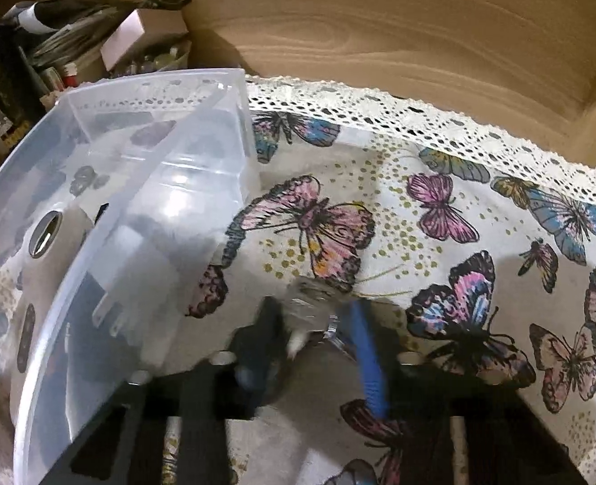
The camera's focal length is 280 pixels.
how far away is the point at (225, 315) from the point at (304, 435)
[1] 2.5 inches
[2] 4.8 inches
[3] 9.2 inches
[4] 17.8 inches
[1]
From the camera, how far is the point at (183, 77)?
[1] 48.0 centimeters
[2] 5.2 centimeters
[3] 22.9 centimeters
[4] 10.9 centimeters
[4]
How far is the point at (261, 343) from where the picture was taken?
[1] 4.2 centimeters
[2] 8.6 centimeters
[2]
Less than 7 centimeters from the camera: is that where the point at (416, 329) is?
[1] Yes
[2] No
[2]
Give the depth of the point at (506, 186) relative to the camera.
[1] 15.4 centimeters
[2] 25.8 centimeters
[1]
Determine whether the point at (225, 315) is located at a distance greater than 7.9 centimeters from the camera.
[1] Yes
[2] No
[1]
